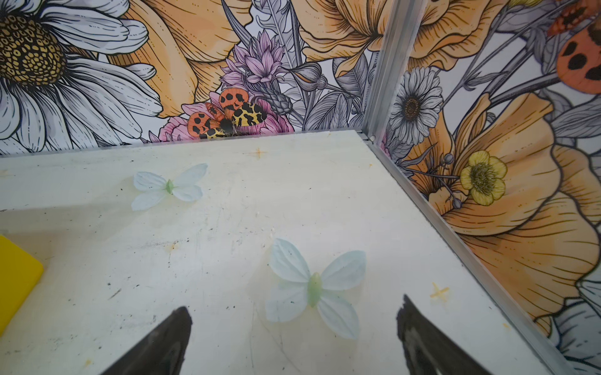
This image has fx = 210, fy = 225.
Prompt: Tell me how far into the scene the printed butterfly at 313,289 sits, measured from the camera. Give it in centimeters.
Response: 20.5

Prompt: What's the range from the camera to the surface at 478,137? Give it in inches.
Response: 10.5

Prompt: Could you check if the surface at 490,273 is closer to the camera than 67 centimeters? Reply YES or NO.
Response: YES

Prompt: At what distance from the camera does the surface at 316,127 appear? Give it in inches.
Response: 18.2

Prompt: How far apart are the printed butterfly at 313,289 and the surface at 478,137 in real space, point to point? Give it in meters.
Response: 0.275

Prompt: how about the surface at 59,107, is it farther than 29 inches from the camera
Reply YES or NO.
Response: NO

